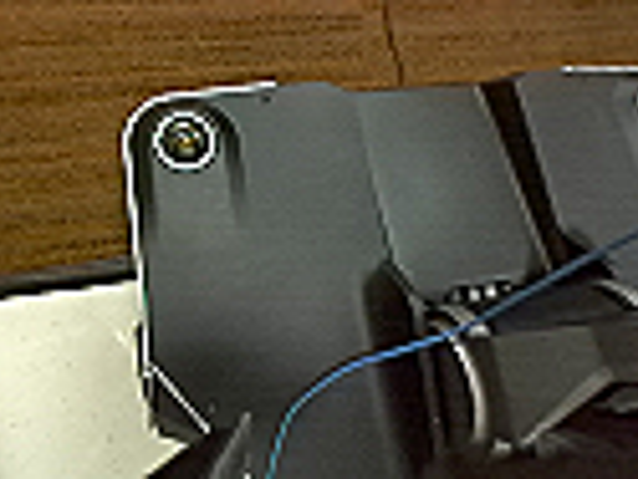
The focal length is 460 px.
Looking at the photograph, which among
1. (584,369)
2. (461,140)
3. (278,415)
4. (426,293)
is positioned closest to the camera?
(584,369)

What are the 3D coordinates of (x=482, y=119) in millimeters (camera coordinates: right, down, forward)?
(189, -139, 539)

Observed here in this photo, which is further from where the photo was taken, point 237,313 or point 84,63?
point 84,63

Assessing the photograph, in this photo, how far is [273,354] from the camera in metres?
0.397

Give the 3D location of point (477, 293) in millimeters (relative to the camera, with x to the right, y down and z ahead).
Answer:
(156, 53, 459)

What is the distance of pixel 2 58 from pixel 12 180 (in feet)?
0.602

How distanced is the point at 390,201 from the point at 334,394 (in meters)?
0.205

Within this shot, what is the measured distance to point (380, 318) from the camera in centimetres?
41.8

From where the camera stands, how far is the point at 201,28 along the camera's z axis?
2.421 ft

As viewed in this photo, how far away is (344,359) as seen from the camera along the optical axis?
0.403 meters

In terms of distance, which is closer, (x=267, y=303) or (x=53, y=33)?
(x=267, y=303)

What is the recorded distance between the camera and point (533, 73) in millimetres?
528

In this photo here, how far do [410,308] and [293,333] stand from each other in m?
0.107

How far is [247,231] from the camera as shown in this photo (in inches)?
16.57

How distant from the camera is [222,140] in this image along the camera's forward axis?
434 mm

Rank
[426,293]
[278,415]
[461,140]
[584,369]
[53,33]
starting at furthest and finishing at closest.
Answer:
[53,33], [461,140], [426,293], [278,415], [584,369]

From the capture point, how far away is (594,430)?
0.280 metres

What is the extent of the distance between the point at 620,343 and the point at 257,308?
10.43 inches

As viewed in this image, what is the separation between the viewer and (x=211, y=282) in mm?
405

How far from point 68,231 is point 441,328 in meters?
0.543

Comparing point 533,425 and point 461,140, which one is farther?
point 461,140

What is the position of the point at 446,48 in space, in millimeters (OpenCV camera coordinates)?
(232, -349, 849)

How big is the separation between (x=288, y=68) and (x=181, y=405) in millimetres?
579
